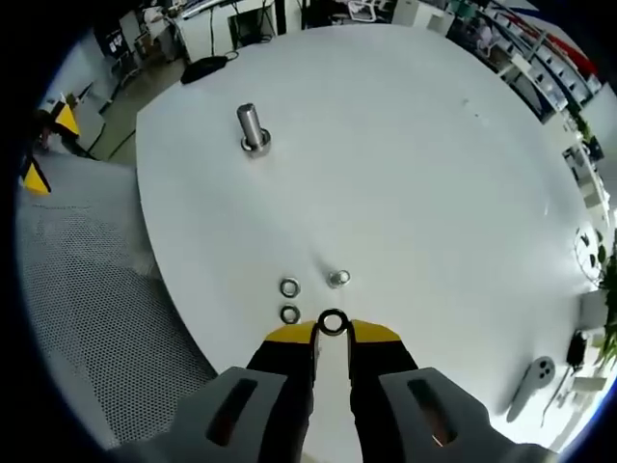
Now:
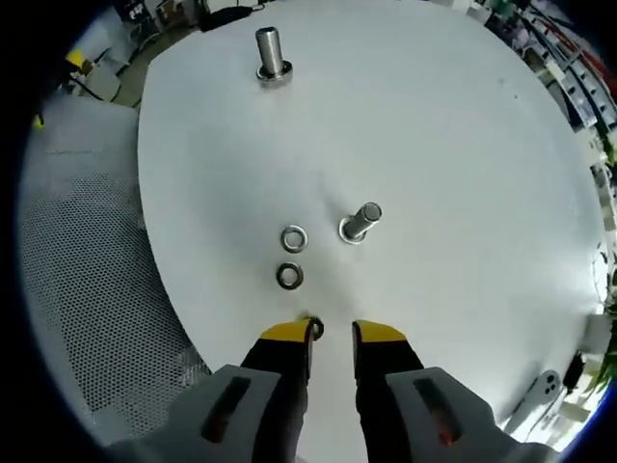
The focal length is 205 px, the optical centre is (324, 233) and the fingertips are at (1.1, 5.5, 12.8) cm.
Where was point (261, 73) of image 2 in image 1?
[246, 145]
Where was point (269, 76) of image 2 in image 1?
[252, 147]
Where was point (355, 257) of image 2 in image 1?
[340, 295]
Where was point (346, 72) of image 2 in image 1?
[318, 133]
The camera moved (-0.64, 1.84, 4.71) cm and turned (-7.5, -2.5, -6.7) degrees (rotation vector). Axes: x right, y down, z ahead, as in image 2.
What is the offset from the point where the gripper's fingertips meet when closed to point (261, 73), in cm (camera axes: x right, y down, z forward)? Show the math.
Match in image 1: (246, 145)
Lens distortion: too large to triangulate
Depth ≈ 14.8 cm
Right of the camera ≈ -6.1 cm
Down from the camera ≈ -15.7 cm
From the fingertips = (right, down, depth) - fingertips = (-6.1, -15.7, 14.8) - (1.1, 5.5, 12.8) = (-7.2, -21.2, 2.0) cm
Between the fingers? no
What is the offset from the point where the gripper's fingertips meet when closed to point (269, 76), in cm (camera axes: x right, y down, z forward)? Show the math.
Match in image 1: (252, 147)
Lens distortion: too large to triangulate
Depth ≈ 14.9 cm
Right of the camera ≈ -5.3 cm
Down from the camera ≈ -15.1 cm
From the fingertips = (right, down, depth) - fingertips = (-5.3, -15.1, 14.9) - (1.1, 5.5, 12.8) = (-6.4, -20.6, 2.1) cm
Between the fingers? no
